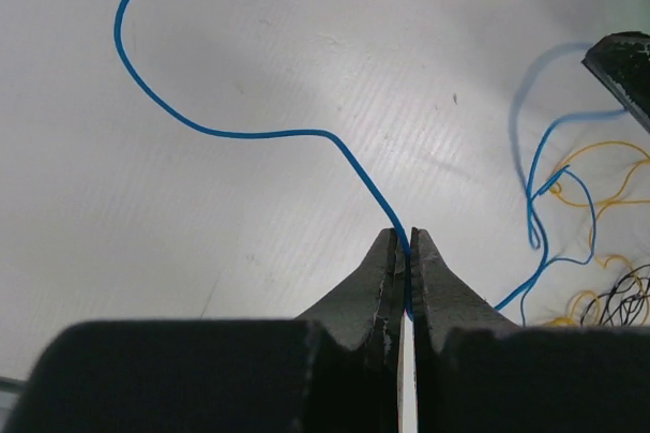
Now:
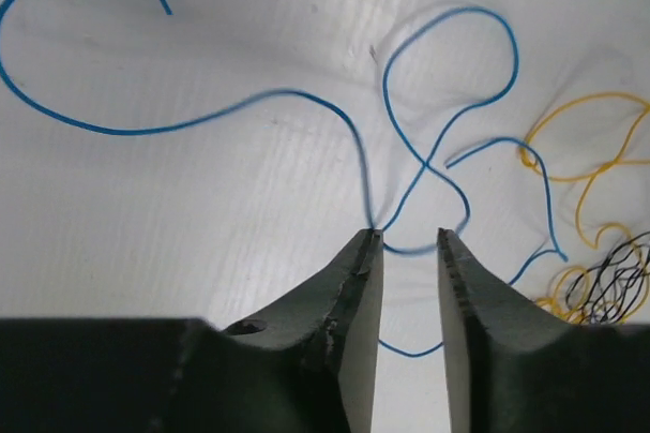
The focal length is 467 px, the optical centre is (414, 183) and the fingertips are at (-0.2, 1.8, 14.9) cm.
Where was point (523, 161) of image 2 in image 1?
[550, 188]
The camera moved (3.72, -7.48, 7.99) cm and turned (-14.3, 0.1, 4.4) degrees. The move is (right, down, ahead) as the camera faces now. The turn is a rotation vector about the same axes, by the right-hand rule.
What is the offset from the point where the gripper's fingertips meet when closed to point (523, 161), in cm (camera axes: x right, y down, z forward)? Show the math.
In image 1: (550, 188)
Lens distortion: small
Without the rotation = (550, 188) rotated by (14.3, -0.1, -4.4) degrees = (549, 58)
Shift in y = 58 - 161 = -103 px
Pixels from centre = 58 - 183 = -125 px
Depth = (focal length · move down - pixels from centre · move ahead) / shift = (467 · (-7.48) - (-125) · 7.99) / (-103) = (-3493.16 - (-998.75)) / (-103) = -2494.41 / (-103) = 24.2 cm
Right of the camera = (x - centre x) · depth / focal length = (523 - 414) · 24.2 / 467 = 5.6 cm
Down from the camera = (y - centre y) · depth / focal length = (161 - 183) · 24.2 / 467 = -1.1 cm
Offset = (right, down, depth) - fingertips = (5.6, -1.1, 24.2) - (-0.2, 1.8, 14.9) = (5.8, -2.9, 9.3) cm
Is that point where the fingertips would close? no
